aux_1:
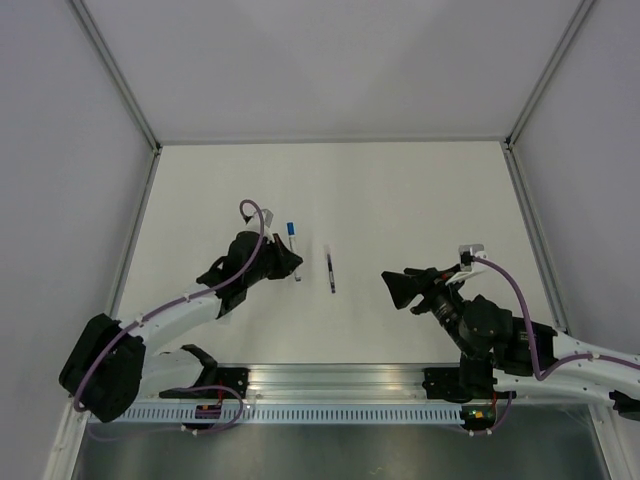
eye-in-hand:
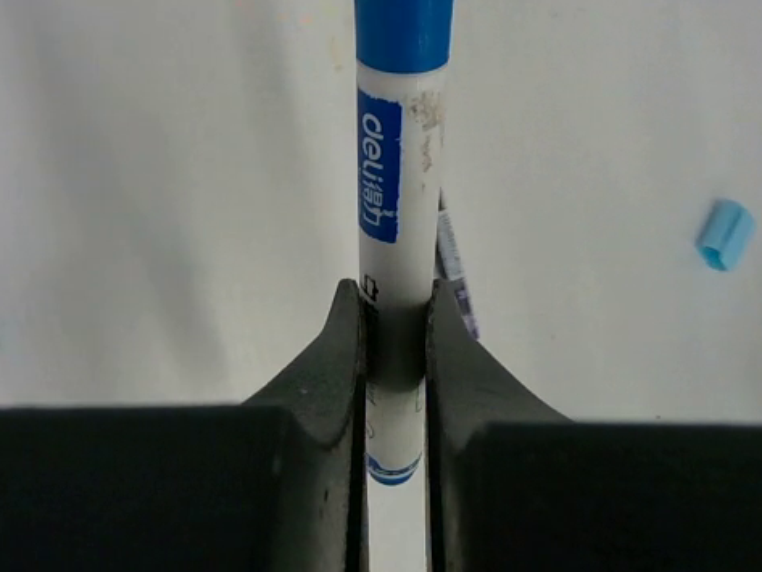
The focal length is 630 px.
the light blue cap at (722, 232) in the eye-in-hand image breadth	2.7 centimeters
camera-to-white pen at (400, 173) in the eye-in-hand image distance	11.0 centimeters
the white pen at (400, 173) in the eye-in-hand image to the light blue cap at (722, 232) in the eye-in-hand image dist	32.0 centimeters
